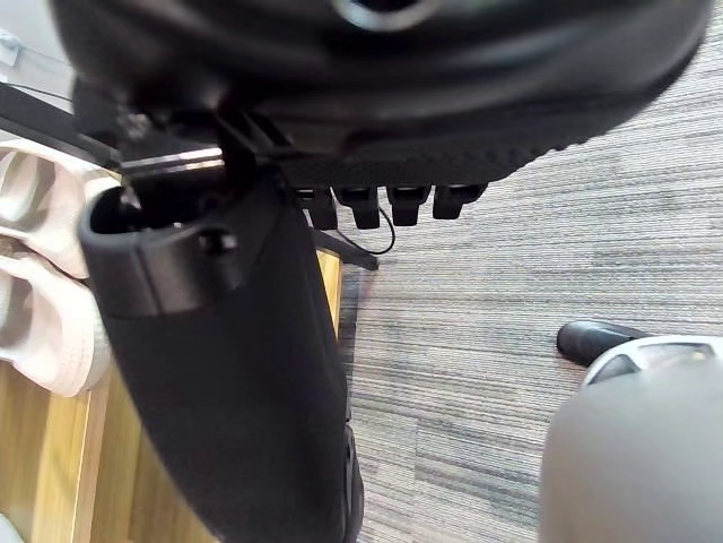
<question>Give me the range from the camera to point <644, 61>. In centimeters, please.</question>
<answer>Depth: 4.1cm.</answer>
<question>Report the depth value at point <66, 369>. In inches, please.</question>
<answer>Roughly 9.5in from the viewpoint.</answer>
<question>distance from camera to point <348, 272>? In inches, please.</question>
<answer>Somewhere near 28.4in.</answer>
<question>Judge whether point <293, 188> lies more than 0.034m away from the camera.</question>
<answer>yes</answer>
